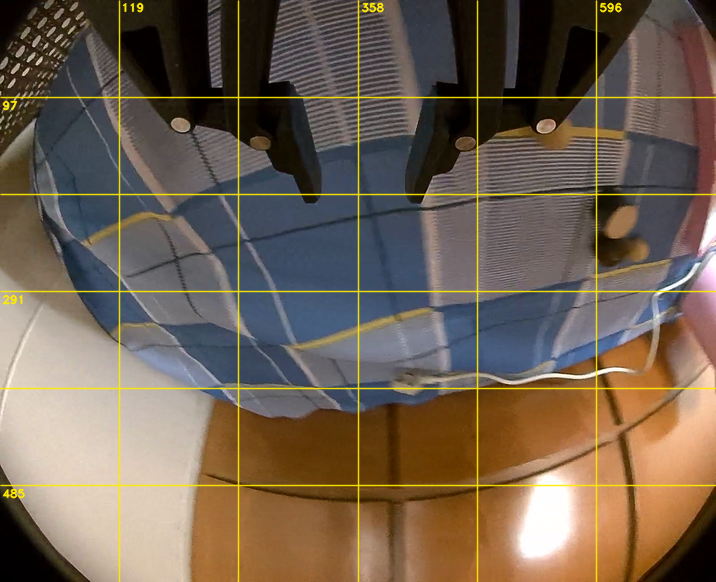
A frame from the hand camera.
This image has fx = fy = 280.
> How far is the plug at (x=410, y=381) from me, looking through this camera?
approx. 31.3 cm
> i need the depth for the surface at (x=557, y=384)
approx. 35.0 cm
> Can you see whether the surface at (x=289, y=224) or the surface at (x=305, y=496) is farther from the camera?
the surface at (x=305, y=496)
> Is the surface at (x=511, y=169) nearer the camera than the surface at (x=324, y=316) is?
yep
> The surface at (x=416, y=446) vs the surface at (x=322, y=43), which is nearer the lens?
the surface at (x=322, y=43)
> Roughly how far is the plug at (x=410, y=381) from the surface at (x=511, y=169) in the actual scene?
approx. 26.0 cm
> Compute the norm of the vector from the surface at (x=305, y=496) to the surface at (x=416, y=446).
approx. 20.2 cm
